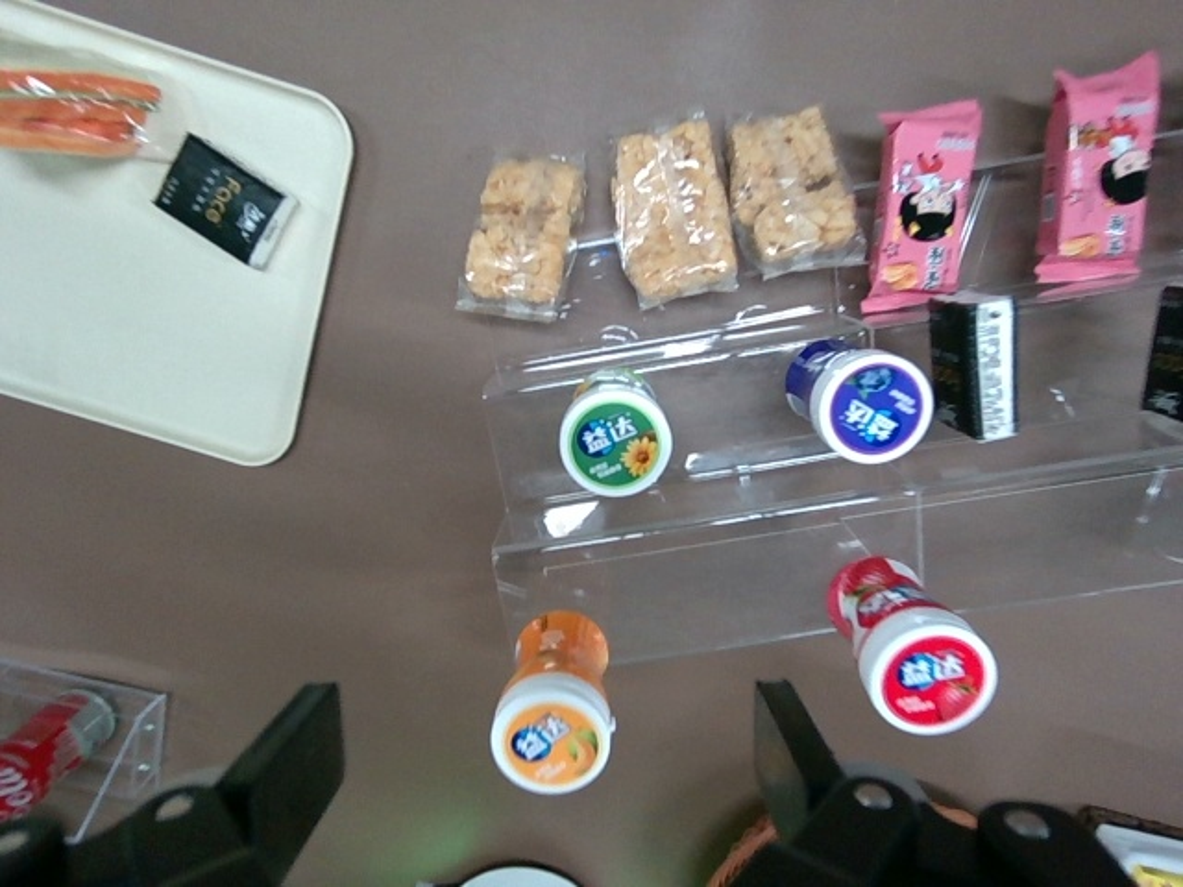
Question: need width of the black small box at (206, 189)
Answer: About 2.0 inches.

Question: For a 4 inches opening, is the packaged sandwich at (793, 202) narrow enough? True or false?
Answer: True.

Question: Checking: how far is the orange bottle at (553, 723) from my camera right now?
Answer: About 12.4 inches.

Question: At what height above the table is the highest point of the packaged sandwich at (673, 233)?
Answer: About 2.2 inches.

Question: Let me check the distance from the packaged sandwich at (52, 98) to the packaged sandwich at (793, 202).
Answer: About 17.6 inches.

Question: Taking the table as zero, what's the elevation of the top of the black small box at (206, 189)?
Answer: About 1.2 inches.

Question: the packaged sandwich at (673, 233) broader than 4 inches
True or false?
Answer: False.

